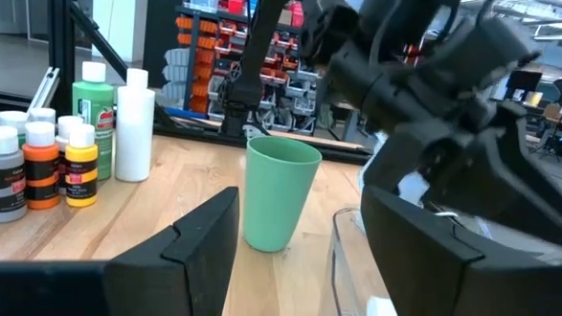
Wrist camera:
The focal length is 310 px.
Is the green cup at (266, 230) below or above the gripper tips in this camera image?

Below.

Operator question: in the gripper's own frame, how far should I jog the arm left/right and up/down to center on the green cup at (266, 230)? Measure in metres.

Left: 0.014 m and down: 0.159 m.

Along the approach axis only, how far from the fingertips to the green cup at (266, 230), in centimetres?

Around 20.3 cm.

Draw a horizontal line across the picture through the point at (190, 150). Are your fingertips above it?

No.

